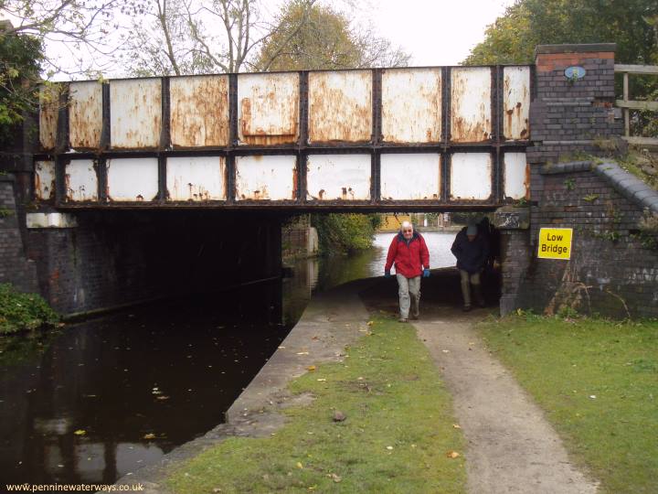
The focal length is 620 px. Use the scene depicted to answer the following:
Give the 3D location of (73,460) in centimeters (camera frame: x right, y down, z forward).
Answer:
(-244, 204, 592)

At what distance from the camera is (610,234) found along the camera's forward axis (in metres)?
8.87

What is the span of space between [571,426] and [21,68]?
11.6 metres

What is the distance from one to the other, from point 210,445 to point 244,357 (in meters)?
5.68

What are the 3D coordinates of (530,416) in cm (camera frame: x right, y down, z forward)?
(178, 150, 548)

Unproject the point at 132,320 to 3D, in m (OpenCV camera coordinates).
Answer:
(-4.50, 1.69, 14.19)

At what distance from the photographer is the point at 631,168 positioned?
9.38 m

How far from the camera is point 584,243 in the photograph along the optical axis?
30.4 ft

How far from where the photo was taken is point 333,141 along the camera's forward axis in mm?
11602

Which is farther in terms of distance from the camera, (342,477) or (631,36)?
(631,36)

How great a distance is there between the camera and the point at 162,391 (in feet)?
27.3

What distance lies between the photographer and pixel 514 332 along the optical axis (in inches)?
353

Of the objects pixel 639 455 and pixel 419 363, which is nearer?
pixel 639 455

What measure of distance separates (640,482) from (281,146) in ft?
29.3

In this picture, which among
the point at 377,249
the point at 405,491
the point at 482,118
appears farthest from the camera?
the point at 377,249

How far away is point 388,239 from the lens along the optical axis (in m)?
70.6

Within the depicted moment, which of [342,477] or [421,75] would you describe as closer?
[342,477]

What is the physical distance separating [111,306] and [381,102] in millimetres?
8388

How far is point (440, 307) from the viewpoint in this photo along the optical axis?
39.9 ft

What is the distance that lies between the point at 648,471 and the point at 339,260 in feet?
103

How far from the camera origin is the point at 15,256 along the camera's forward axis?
12.7 m

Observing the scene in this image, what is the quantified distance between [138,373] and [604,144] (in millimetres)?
8083

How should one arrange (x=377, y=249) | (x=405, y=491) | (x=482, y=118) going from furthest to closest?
(x=377, y=249), (x=482, y=118), (x=405, y=491)
